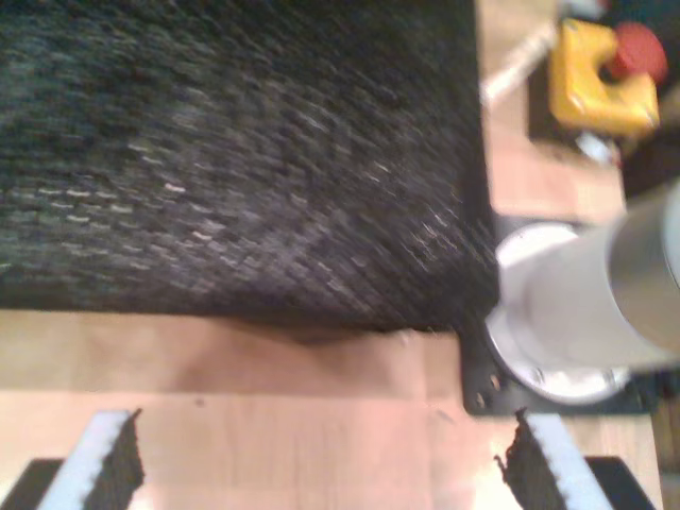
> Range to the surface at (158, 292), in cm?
Approx. 30.2 cm
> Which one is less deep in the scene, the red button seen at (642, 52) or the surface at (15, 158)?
The surface at (15, 158)
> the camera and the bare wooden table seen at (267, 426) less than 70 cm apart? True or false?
True
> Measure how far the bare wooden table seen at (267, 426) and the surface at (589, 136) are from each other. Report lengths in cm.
Approx. 30.8 cm
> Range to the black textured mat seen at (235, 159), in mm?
Approx. 325 mm
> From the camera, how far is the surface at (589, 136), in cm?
Approx. 47.8 cm
